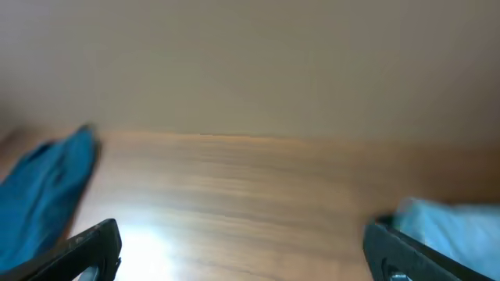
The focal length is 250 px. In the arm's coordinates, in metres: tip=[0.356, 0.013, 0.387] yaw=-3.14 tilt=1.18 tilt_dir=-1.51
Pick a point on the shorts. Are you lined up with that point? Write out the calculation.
Shorts: at (448, 218)
Spot straight below the gripper: below the picture
Offset right in the picture ≈ 0.260 m
Offset up in the picture ≈ 0.131 m
Picture right, in the arm's axes = (cos(yaw), sin(yaw)) = (cos(-3.14), sin(-3.14)) = (-1.000, -0.002)
Picture up, in the arm's axes = (-sin(yaw), cos(yaw)) = (0.002, -1.000)
Move = offset right · picture right + offset up · picture up = 0.260 · (-1.000, -0.002) + 0.131 · (0.002, -1.000) = (-0.260, -0.132) m
Goal = tip + move = (0.356, 0.013) + (-0.260, -0.132) = (0.096, -0.119) m
Length of the move = √((-0.260)² + (-0.132)²) = 0.292 m
Lined up (within 0.02 m)? 0.292 ≥ 0.02, so no
